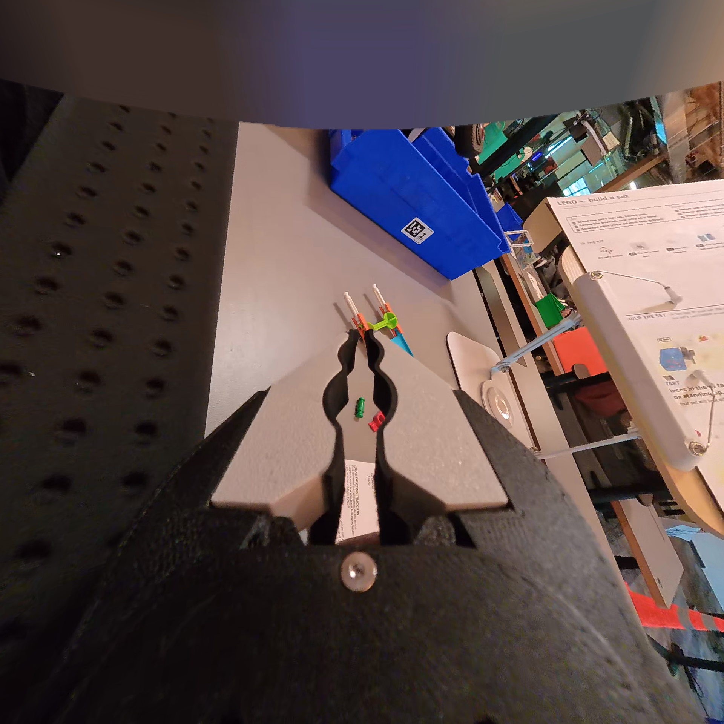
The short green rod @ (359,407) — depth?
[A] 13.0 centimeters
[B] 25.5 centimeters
[B] 25.5 centimeters
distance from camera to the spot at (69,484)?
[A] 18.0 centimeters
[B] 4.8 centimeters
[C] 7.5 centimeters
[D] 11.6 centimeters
[D] 11.6 centimeters
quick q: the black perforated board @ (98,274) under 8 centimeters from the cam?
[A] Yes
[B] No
[B] No
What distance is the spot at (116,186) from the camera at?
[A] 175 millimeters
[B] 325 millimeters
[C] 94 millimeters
[A] 175 millimeters
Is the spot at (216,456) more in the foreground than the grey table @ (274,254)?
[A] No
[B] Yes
[B] Yes
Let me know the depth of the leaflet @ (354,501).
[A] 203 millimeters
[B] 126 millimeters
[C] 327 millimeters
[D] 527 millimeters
[A] 203 millimeters
